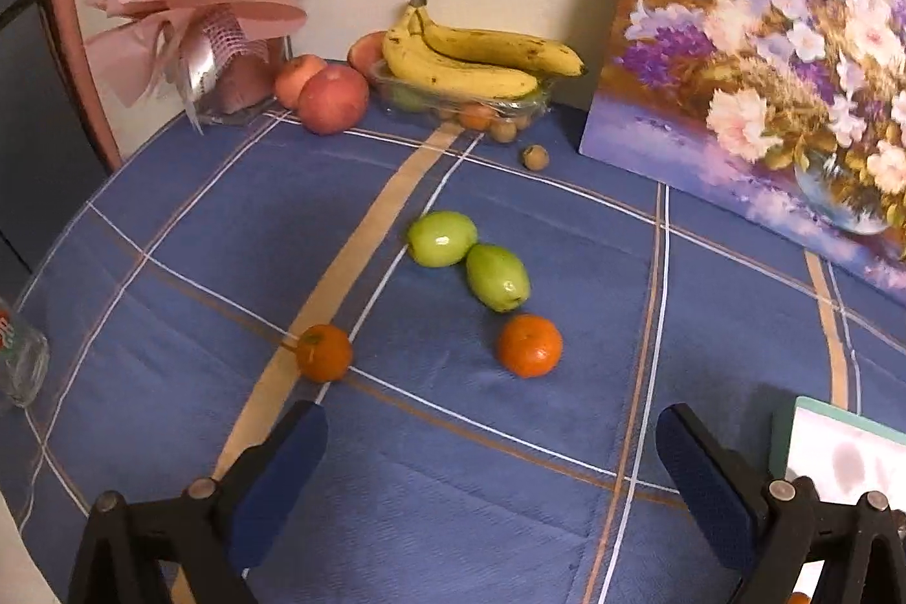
Of the smaller orange @ (529,347) and the red fruit @ (331,101), the larger object in real life is the red fruit.
toward the blue cloth @ (475,522), the camera-relative depth direction for the red fruit @ (331,101): closer
Which way the red fruit @ (331,101) moves to reach the flower painting @ (791,72), left or right in the image: right.
